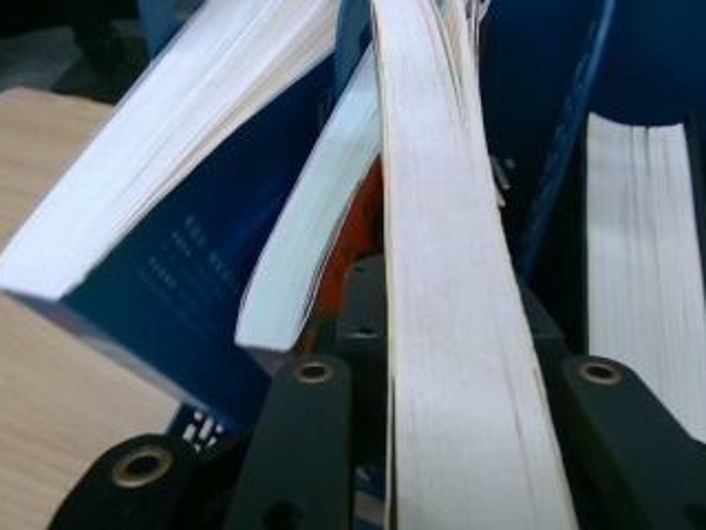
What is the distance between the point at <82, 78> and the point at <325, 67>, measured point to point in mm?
Straight line: 1721 millimetres.

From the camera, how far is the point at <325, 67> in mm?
It's 191 millimetres away.

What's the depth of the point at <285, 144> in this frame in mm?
Around 202 millimetres.

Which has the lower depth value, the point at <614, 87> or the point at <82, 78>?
It's the point at <614, 87>.

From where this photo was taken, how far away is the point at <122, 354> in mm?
That's 181 millimetres.

